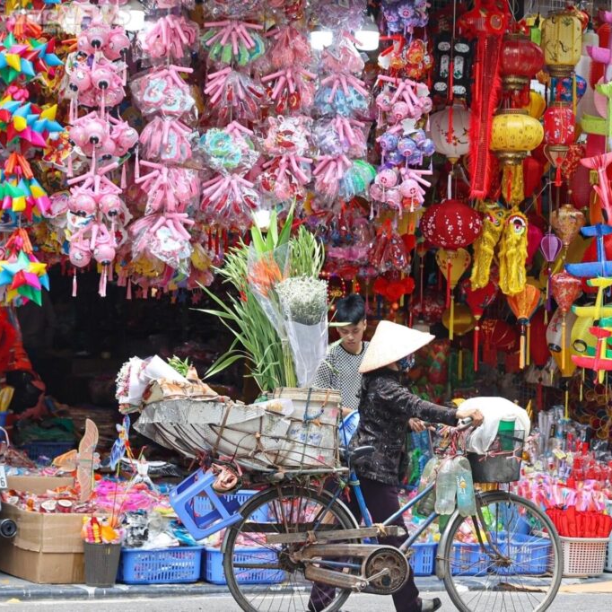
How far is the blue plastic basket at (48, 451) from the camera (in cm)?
1056.2
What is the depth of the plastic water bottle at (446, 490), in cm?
674.6
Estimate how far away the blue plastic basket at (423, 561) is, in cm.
873.4
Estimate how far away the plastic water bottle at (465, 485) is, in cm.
673.8
